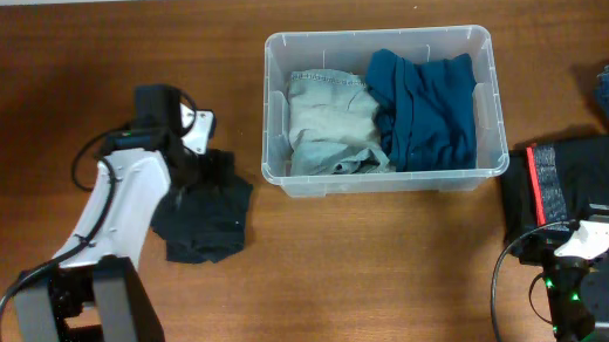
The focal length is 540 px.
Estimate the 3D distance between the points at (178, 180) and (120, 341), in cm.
31.1
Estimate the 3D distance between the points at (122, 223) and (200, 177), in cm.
29.1
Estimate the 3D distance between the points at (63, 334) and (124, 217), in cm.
11.1
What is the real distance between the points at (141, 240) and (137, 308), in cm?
9.7
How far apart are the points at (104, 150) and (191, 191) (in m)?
0.202
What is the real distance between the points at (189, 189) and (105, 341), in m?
0.369
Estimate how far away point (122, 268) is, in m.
0.436
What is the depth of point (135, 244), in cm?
50.7
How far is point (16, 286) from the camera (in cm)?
43.0
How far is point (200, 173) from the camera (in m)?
0.780
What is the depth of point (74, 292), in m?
0.463
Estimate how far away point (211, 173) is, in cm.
79.2
